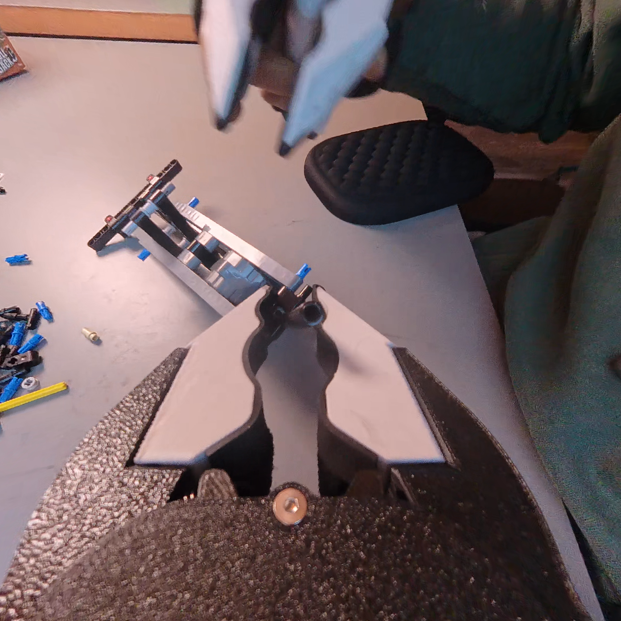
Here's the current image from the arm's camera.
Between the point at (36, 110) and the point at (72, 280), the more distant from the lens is the point at (36, 110).
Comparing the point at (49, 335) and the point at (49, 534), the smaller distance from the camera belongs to the point at (49, 534).
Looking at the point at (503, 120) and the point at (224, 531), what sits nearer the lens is the point at (224, 531).
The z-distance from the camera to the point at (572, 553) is 14.6 cm.
